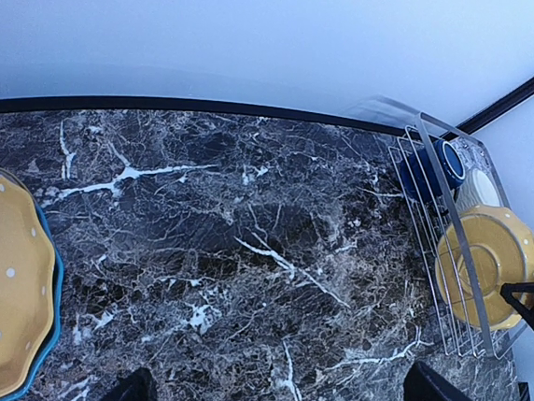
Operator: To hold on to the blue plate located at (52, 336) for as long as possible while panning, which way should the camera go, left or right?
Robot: Left.
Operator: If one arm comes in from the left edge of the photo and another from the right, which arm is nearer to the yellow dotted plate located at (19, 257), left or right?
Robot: Left.
